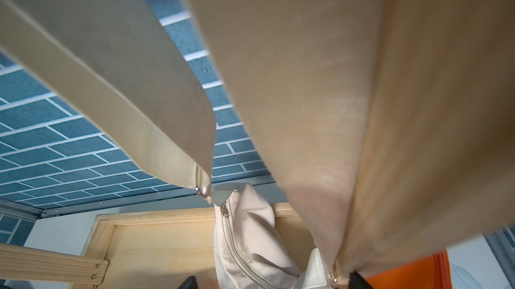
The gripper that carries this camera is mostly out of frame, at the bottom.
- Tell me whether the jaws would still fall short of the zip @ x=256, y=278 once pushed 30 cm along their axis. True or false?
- False.
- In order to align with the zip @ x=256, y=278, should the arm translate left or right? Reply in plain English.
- To reach the zip @ x=256, y=278, the hand has to go left.
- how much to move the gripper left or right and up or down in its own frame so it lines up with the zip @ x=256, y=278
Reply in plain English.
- The sideways and vertical offset from the gripper's axis to the zip @ x=256, y=278 is 2.0 cm to the left and 20.3 cm down.
